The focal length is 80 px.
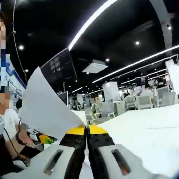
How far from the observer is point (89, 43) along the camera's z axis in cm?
237.7

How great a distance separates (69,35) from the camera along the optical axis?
6.289ft

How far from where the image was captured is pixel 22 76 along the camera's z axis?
3.111 m

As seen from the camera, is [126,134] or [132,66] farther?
[132,66]

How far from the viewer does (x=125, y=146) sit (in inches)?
10.70

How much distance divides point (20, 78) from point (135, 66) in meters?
6.908

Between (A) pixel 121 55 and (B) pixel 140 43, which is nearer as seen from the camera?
(B) pixel 140 43

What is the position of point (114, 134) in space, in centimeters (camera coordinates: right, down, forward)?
(17.2, 30.1, 44.6)

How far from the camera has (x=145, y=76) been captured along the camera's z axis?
2473mm

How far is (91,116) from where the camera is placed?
8.076ft

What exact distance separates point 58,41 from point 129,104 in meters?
3.842

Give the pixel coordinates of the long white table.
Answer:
(161, 127)

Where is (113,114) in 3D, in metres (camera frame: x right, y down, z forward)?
(0.717, 0.743, 2.205)

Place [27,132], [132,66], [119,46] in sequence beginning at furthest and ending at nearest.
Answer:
[132,66], [119,46], [27,132]

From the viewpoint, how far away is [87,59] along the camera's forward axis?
329.9 centimetres

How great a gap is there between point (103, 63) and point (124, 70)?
229.3 cm

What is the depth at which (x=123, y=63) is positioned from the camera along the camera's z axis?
3.972m

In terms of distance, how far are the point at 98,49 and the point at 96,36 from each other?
69.5 cm
